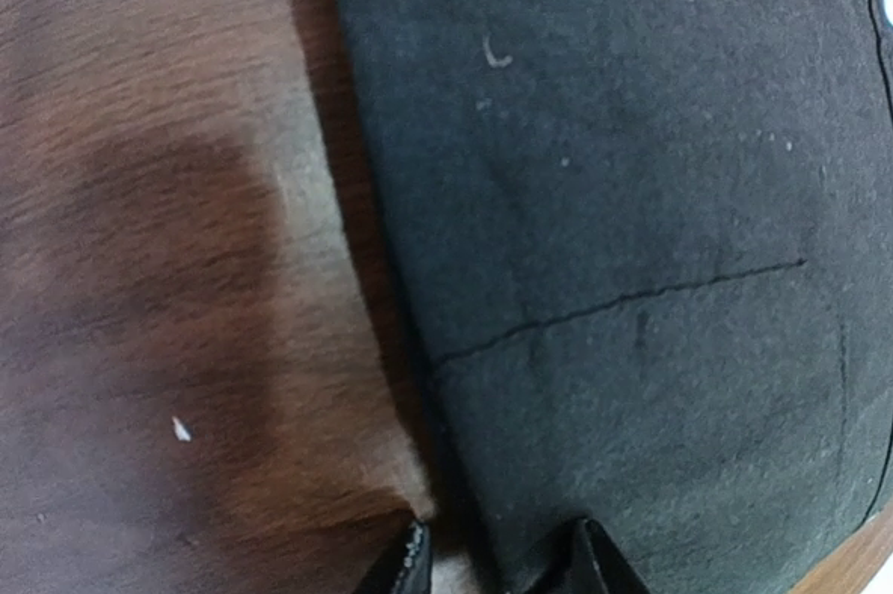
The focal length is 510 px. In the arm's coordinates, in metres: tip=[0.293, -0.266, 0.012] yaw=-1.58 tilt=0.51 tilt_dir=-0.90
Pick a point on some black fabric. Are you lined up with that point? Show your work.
Black fabric: pixel (668, 163)
Where the gripper would land: (500, 543)
Error right in the picture ≈ 0.028 m
Error up in the picture ≈ 0.074 m
Picture right, in the arm's axes = (cos(yaw), sin(yaw)) = (cos(-1.58), sin(-1.58)) = (-0.009, -1.000)
Picture up, in the arm's axes = (-sin(yaw), cos(yaw)) = (1.000, -0.009)
Move = error right * picture right + error up * picture up = 0.028 * (-0.009, -1.000) + 0.074 * (1.000, -0.009) = (0.074, -0.029) m
Target = tip + move = (0.293, -0.266) + (0.074, -0.029) = (0.367, -0.295) m
Length of the move = sqrt(0.074^2 + (-0.029)^2) = 0.079 m
Lined up (within 0.02 m)? 0.079 >= 0.02, so no
